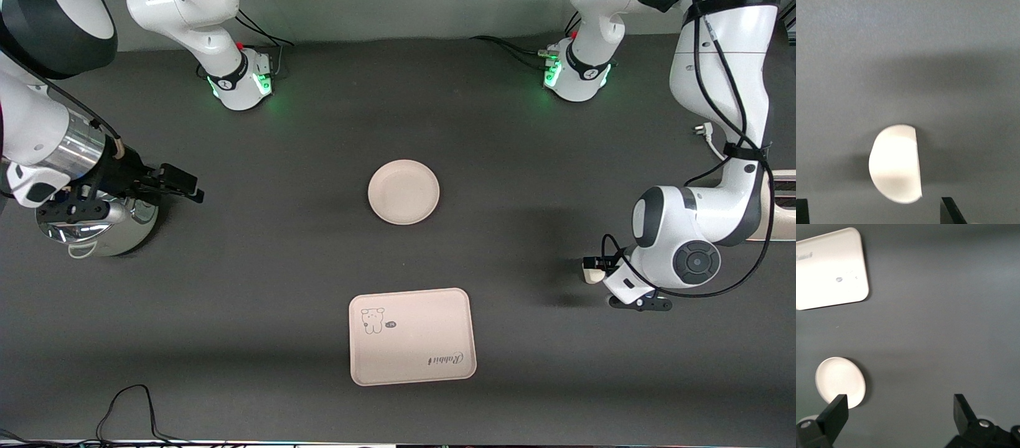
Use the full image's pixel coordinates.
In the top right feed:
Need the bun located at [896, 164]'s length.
67 millimetres
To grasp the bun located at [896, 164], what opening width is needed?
44 millimetres
